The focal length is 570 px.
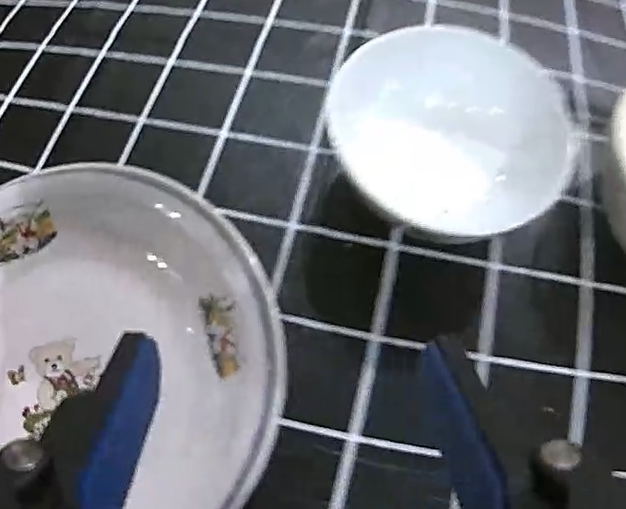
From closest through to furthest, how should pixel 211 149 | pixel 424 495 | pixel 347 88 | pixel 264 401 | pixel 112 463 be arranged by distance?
pixel 112 463
pixel 264 401
pixel 424 495
pixel 347 88
pixel 211 149

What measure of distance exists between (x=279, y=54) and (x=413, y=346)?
0.190 meters

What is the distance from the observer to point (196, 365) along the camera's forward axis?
8.83 inches

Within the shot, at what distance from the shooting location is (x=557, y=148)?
23.7 centimetres

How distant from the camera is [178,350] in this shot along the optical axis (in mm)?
232

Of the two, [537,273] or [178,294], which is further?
[537,273]

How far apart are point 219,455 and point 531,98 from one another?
213mm

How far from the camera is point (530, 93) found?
25.4 cm

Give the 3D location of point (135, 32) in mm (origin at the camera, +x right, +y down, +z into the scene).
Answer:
(-116, -144, 337)

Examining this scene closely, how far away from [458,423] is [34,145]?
0.295m

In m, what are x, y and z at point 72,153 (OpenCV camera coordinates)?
(-0.137, -0.056, 0.297)

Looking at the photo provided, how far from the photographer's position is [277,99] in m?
0.311

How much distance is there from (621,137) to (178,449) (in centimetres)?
23.8

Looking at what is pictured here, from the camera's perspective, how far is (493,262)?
0.878 feet

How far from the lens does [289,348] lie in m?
0.251

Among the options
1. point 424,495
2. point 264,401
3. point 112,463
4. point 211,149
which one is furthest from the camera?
point 211,149

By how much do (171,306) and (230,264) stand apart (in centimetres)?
4.1

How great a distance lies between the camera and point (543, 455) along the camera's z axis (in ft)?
0.252

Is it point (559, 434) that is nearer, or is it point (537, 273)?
point (559, 434)

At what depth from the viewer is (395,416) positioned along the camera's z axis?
23.8 cm

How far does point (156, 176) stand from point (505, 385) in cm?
18.2

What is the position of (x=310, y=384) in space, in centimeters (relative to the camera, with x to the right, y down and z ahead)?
(-0.1, 5.7, 24.4)

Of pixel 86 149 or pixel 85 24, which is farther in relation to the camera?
pixel 85 24
